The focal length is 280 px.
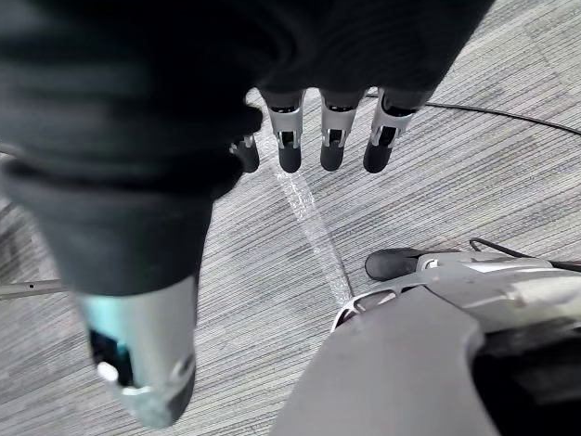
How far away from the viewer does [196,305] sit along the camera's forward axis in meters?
0.069

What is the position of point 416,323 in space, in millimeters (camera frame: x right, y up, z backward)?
(48, -40, -107)

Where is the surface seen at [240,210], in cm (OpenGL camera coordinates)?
(-12.0, 1.9, -67.5)

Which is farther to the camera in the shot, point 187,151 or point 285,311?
point 285,311

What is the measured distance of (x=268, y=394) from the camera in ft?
2.060

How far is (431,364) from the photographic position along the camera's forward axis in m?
0.084

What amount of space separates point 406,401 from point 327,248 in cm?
54.2

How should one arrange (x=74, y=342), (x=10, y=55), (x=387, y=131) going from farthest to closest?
(x=74, y=342)
(x=387, y=131)
(x=10, y=55)

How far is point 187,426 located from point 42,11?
873 millimetres

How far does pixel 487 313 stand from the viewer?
103mm

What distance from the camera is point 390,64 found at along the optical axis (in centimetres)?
7.8

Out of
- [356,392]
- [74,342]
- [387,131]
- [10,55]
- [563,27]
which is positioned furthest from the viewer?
[74,342]

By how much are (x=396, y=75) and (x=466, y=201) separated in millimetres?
558

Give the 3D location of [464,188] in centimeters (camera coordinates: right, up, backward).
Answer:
(33.5, 5.6, -55.2)

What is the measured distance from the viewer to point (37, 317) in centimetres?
81.7

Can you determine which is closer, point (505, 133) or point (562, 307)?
point (562, 307)

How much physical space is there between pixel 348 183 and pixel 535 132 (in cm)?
34.7

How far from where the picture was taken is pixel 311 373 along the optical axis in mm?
112

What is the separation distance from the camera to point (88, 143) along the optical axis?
0.139 ft

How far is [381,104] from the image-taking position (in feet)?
0.431

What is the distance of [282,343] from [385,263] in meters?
0.293

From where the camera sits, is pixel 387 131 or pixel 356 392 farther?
pixel 387 131
